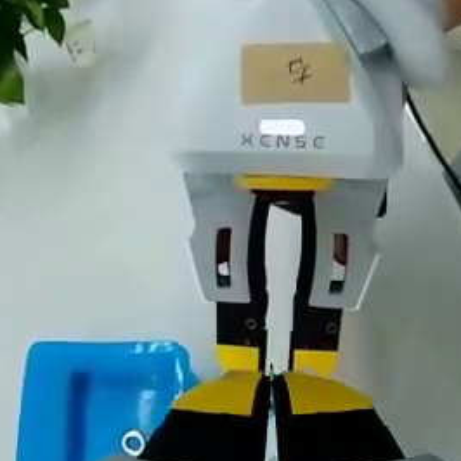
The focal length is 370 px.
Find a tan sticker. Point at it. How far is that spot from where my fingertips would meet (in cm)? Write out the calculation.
Where the fingertips would meet: pixel (278, 379), depth ≈ 11.6 cm
Tan sticker: pixel (279, 71), depth ≈ 8.0 cm
Forward = object depth - fingertip depth = 8.0 - 11.6 = -3.6 cm
Right of the fingertips ≈ -0.1 cm
Down from the fingertips ≈ -9.0 cm
Total distance = √(forward² + right² + down²) = √((-3.6)² + (-0.1)² + (-9.0)²) = 9.7 cm
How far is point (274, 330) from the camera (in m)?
0.26
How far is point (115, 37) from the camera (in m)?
0.71
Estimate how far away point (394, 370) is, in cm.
23.3
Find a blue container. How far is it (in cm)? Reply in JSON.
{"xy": [90, 392], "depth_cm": 23.1}
